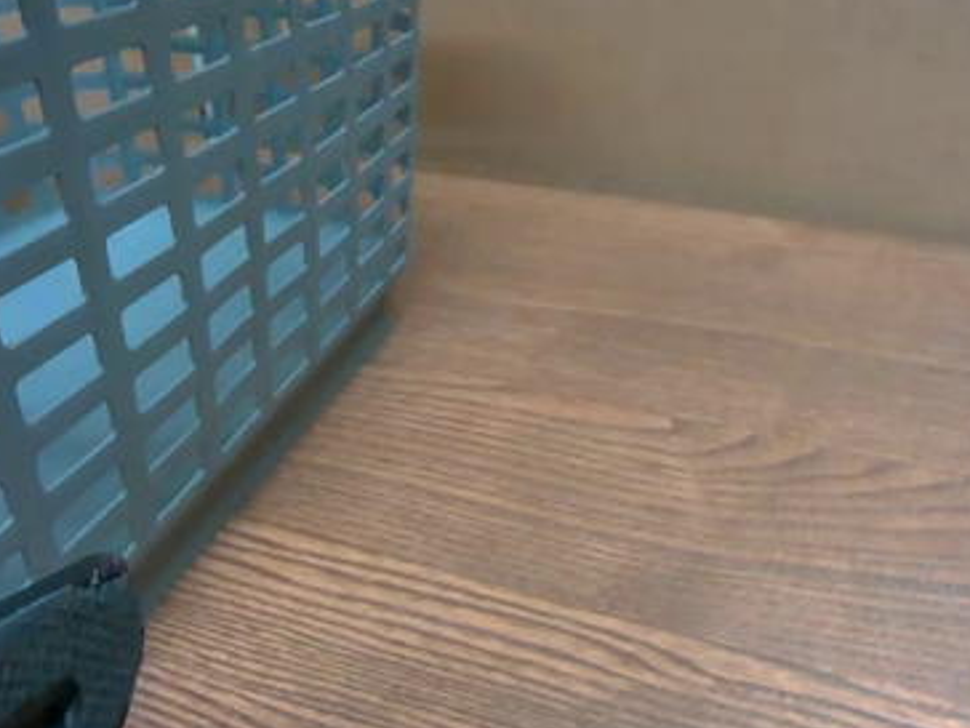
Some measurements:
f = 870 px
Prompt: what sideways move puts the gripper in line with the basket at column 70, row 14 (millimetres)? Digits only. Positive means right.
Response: -121

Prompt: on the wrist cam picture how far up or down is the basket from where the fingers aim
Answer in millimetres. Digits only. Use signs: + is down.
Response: -43

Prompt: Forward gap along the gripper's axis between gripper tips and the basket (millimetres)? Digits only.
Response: 143

